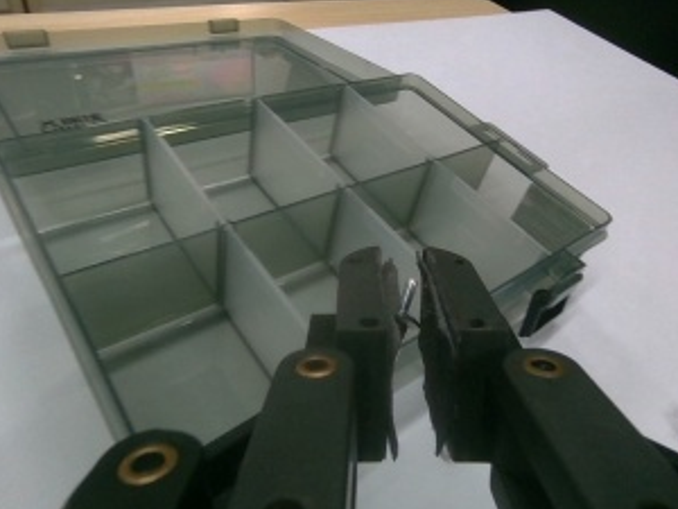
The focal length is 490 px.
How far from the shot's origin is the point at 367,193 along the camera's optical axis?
0.19 metres

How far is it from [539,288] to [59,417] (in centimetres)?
16.4

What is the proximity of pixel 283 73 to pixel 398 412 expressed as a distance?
0.22m

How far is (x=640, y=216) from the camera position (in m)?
0.28

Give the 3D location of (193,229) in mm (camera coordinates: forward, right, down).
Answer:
(177, -52, -9)

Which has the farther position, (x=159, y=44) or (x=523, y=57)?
(x=523, y=57)

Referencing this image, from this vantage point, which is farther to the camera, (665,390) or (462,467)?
(665,390)

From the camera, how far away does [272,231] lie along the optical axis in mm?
170

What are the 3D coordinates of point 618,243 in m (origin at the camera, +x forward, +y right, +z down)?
(0.261, 0.152, -0.006)

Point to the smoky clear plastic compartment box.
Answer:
[102,281]

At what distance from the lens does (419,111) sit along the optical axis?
262 millimetres

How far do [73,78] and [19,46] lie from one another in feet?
0.13

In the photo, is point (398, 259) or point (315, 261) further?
point (315, 261)

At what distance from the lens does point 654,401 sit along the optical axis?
7.52 inches

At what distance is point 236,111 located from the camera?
207mm

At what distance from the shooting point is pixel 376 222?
0.17m

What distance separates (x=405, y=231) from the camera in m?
0.23

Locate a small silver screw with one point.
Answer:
(407, 295)

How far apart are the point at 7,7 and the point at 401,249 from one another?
139.2 centimetres
